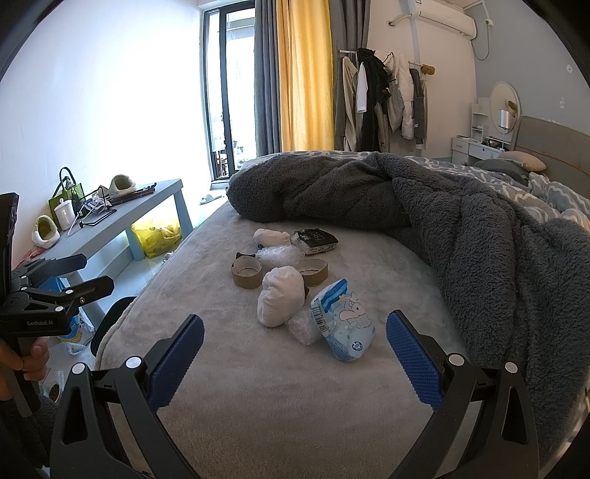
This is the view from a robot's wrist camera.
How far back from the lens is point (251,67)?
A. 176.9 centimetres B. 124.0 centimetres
A

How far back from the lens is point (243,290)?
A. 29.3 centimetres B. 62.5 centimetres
A

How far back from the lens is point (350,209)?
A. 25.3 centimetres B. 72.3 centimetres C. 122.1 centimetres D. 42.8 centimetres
D

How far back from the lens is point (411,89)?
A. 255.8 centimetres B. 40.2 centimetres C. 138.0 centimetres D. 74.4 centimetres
C

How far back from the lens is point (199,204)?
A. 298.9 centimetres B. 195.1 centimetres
B

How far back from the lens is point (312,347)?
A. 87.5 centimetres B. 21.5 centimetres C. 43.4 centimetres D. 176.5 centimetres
B

